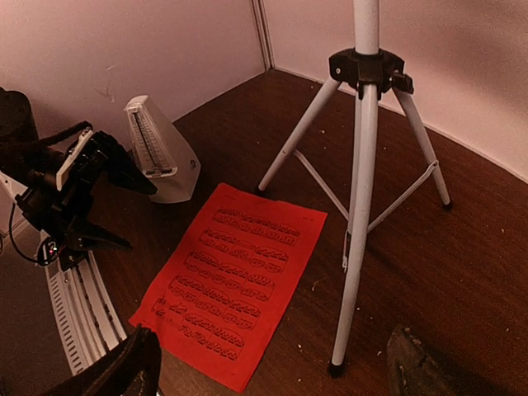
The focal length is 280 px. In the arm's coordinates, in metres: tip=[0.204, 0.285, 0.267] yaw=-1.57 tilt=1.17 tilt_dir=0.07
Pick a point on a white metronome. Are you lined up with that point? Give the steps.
White metronome: pixel (166, 158)
Going straight down, the gripper lands at: (307, 388)
Offset right in the image ≈ -0.210 m
Offset up in the image ≈ 0.348 m
Image right, in the arm's axes = (cos(yaw), sin(yaw)) = (cos(-1.57), sin(-1.57)) = (0.001, -1.000)
Image up, in the arm's axes = (-sin(yaw), cos(yaw)) = (1.000, 0.001)
Move = offset right × image right + offset up × image up = -0.210 × (0.001, -1.000) + 0.348 × (1.000, 0.001) = (0.348, 0.210) m
Goal = tip + move = (0.204, 0.285) + (0.348, 0.210) = (0.552, 0.495) m
Length of the move = √(0.348² + 0.210²) = 0.406 m
Lined up (within 0.02 m)? 0.406 ≥ 0.02, so no
